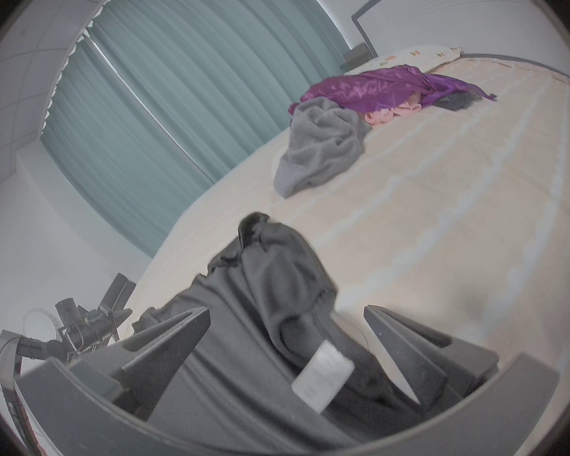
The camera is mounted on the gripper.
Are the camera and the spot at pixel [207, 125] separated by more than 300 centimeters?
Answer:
No.
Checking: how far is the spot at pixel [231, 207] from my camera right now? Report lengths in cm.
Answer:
49.3 centimeters.
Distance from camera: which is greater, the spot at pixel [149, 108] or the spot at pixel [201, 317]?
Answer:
The spot at pixel [149, 108].
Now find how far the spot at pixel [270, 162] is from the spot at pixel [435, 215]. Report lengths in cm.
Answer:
54.1 centimeters.
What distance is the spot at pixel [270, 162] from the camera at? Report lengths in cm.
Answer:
58.0 centimeters.
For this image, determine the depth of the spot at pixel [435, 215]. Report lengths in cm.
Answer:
12.4 centimeters.
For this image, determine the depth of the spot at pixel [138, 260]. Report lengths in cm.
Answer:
186.6 centimeters.
